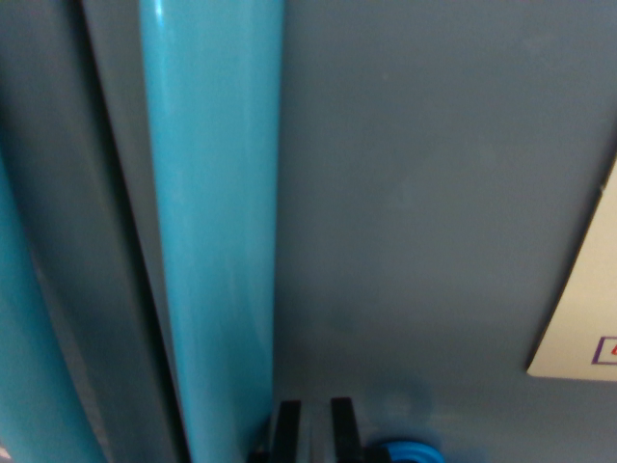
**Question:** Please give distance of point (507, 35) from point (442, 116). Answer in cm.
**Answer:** 2.0 cm

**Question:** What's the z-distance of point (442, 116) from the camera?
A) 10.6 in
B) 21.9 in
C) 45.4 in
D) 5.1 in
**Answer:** D)

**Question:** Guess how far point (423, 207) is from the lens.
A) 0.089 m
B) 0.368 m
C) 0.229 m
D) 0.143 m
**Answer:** D)

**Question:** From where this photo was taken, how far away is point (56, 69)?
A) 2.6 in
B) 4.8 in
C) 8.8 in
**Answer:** B)

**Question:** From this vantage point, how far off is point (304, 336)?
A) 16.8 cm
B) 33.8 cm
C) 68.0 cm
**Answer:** A)

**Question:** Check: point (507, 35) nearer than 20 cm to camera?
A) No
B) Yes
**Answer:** B)

